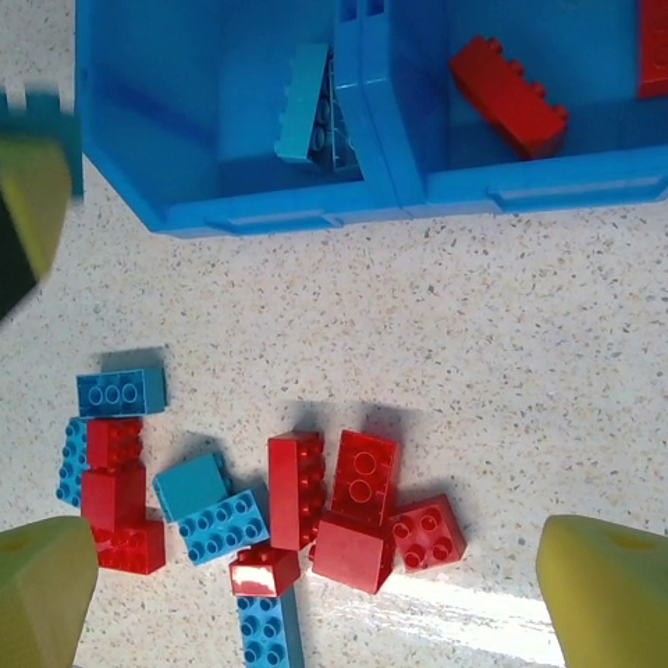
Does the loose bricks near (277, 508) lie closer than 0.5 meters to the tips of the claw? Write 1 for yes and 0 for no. 1
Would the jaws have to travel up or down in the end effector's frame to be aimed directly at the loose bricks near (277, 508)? down
